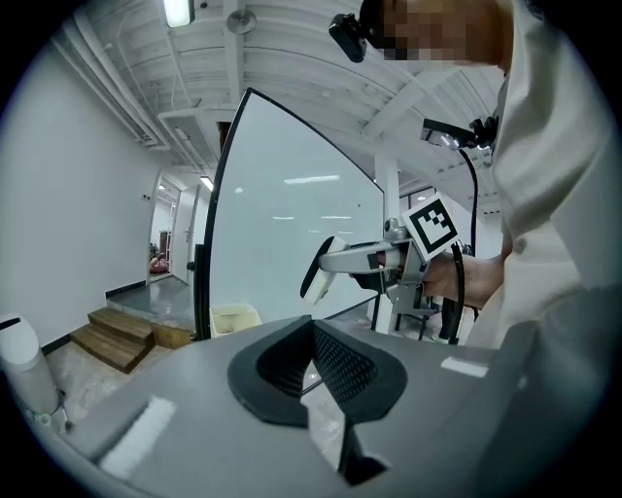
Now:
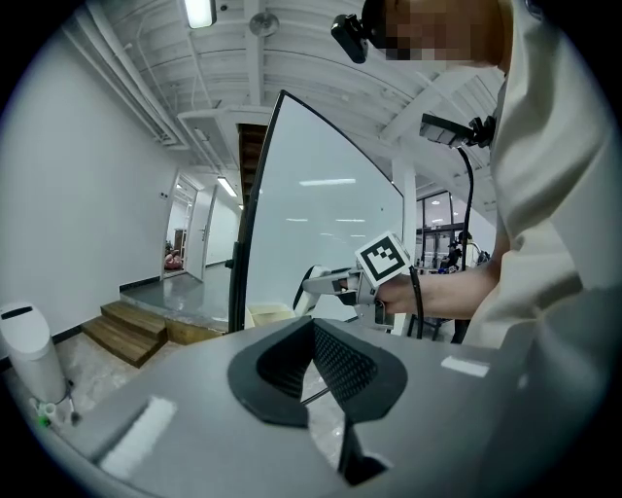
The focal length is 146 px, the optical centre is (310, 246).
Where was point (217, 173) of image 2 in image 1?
[199, 173]
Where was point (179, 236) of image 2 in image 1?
[164, 239]
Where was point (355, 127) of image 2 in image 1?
[337, 124]
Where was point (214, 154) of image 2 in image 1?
[196, 153]
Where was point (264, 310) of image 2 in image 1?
[228, 312]
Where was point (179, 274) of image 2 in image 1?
[165, 278]
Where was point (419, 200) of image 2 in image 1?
[404, 196]
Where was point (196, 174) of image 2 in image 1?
[179, 174]
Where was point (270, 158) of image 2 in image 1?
[232, 157]
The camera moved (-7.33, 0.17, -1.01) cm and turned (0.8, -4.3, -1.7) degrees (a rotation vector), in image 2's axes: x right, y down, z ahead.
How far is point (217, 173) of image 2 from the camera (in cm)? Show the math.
Match in image 1: (199, 173)
Lens distortion: too large to triangulate
Estimated depth ≈ 279.6 cm
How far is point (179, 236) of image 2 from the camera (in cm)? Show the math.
Match in image 1: (164, 239)
Lens distortion: too large to triangulate
Estimated depth ≈ 324.1 cm
